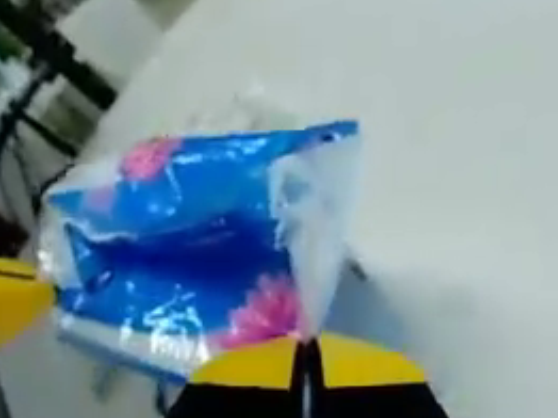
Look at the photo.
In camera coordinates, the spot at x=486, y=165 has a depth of 22.2cm.
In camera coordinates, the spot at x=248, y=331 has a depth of 13.9cm.
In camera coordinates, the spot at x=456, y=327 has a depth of 19.2cm.
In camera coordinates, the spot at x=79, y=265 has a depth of 18.1cm.
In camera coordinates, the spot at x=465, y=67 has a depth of 26.4cm.
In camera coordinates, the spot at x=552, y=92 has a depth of 21.2cm.
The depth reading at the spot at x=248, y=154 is 16.0cm.
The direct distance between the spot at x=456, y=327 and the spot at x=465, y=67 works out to 16.8cm.
